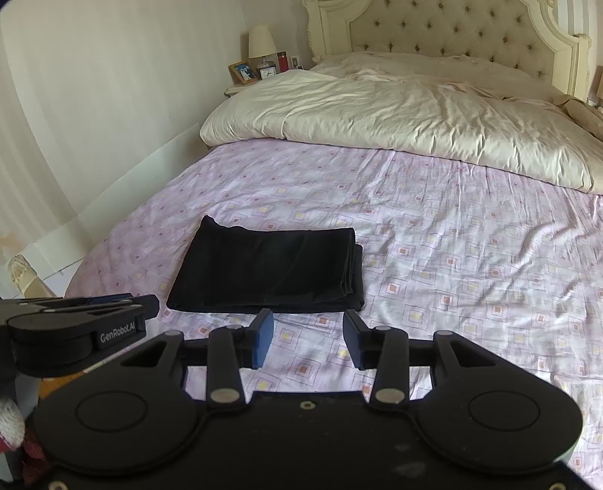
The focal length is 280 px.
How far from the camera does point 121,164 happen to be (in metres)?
1.123

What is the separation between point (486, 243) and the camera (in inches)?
17.34

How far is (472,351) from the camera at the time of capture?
0.074 meters

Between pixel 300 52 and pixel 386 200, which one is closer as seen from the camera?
pixel 386 200

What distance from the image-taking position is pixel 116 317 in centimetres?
10.9

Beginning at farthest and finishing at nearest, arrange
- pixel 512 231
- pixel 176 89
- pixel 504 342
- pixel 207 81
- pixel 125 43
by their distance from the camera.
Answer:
1. pixel 207 81
2. pixel 176 89
3. pixel 125 43
4. pixel 512 231
5. pixel 504 342

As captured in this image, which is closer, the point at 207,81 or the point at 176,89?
the point at 176,89

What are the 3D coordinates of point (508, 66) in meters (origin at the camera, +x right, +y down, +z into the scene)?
(1.152, -1.052, 1.037)

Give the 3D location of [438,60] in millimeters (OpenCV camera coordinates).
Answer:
(677, -982, 1102)

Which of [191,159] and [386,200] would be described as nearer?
[386,200]

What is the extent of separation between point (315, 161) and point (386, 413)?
694mm

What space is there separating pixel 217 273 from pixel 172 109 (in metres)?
1.342

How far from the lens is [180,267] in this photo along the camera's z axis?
1.599 ft

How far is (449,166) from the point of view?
626mm

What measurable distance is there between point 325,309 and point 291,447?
1.140 feet

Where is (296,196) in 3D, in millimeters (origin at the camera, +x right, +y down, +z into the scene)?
(-23, -112, 593)

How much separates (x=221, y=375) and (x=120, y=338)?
81 mm

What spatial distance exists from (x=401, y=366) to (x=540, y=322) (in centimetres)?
42.5

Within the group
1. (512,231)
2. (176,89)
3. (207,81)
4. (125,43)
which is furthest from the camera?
(207,81)

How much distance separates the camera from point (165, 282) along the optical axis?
0.464 m

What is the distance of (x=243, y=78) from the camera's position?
5.237 feet

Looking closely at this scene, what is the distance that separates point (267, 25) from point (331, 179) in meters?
1.642

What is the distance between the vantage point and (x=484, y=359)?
0.068 meters
